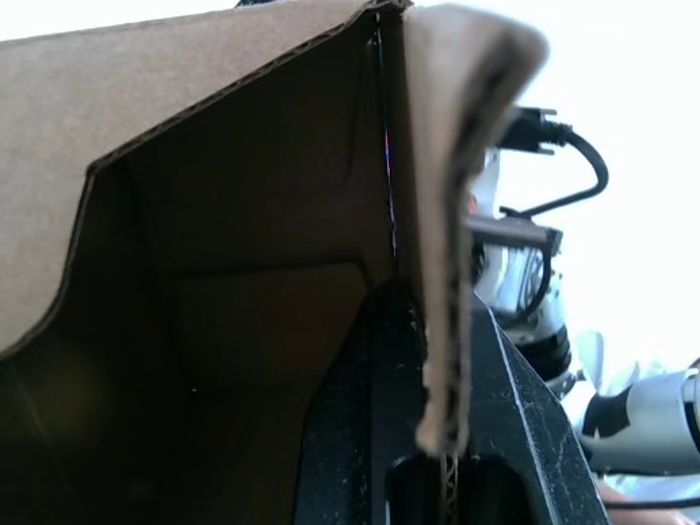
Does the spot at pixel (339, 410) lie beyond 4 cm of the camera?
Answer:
yes
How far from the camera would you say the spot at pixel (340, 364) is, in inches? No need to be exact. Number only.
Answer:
3
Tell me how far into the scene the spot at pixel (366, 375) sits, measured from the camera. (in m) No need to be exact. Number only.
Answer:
0.07
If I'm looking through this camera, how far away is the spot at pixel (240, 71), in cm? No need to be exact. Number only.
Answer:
6
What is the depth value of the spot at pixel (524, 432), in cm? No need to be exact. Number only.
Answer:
6
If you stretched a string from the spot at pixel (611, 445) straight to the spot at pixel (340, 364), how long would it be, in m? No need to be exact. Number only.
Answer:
0.37
